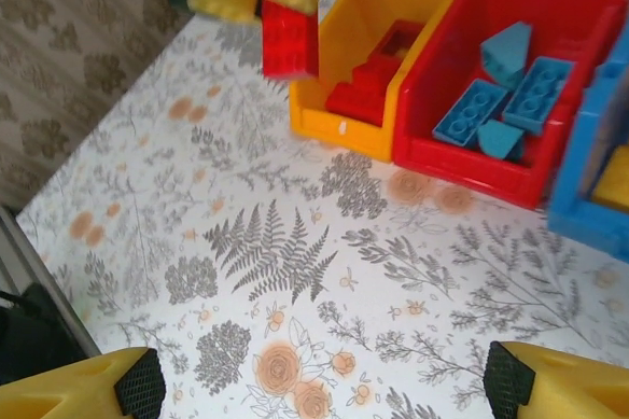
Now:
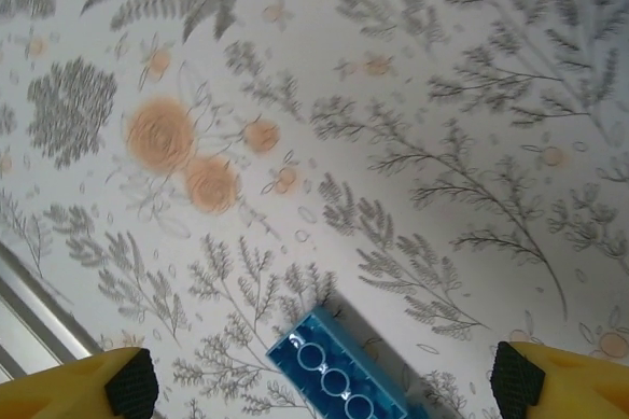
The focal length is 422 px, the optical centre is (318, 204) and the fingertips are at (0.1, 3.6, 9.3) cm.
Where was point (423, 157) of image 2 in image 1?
[457, 369]
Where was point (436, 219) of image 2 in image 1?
[475, 417]
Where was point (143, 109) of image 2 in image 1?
[267, 350]
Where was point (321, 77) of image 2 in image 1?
[379, 319]
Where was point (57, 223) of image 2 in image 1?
out of view
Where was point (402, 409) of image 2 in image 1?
out of view
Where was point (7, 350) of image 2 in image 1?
out of view
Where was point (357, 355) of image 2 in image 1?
out of view
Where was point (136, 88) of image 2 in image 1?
[263, 337]
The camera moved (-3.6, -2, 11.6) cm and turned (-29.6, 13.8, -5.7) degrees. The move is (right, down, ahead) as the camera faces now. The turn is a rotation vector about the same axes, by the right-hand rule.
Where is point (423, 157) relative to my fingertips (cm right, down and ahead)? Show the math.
Match in image 1: (457, 369)
Lens distortion: small
Corrected for the turn = (457, 369) rotated by (29.6, -13.8, 5.7) degrees = (339, 147)
Shift in x = 339 - 423 = -84 px
Pixels from centre = 339 - 318 = 21 px
Depth = (focal length * move right - pixels from centre * move ahead) / shift = (422 * (-3.6) - 21 * 11.6) / (-84) = (-1519.2 - 243.6) / (-84) = -1762.8 / (-84) = 21.0 cm
Right of the camera = (x - centre x) * depth / focal length = (423 - 318) * 21.0 / 422 = 5.2 cm
Down from the camera = (y - centre y) * depth / focal length = (157 - 204) * 21.0 / 422 = -2.3 cm
From the fingertips = (right, down, depth) - fingertips = (5.2, -2.3, 21.0) - (0.1, 3.6, 9.3) = (5.1, -5.9, 11.7) cm
Between the fingers? no
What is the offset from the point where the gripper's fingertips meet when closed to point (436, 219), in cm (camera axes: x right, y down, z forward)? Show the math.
Match in image 1: (475, 417)
Lens distortion: small
Corrected for the turn = (475, 417) rotated by (29.6, -13.8, 5.7) degrees = (346, 186)
Shift in x = 346 - 436 = -90 px
Pixels from centre = 346 - 318 = 28 px
Depth = (focal length * move right - pixels from centre * move ahead) / shift = (422 * (-3.6) - 28 * 11.6) / (-90) = (-1519.2 - 324.8) / (-90) = -1844 / (-90) = 20.5 cm
Right of the camera = (x - centre x) * depth / focal length = (436 - 318) * 20.5 / 422 = 5.7 cm
Down from the camera = (y - centre y) * depth / focal length = (219 - 204) * 20.5 / 422 = 0.7 cm
From the fingertips = (right, down, depth) - fingertips = (5.7, 0.7, 20.5) - (0.1, 3.6, 9.3) = (5.6, -2.9, 11.2) cm
Between the fingers? no
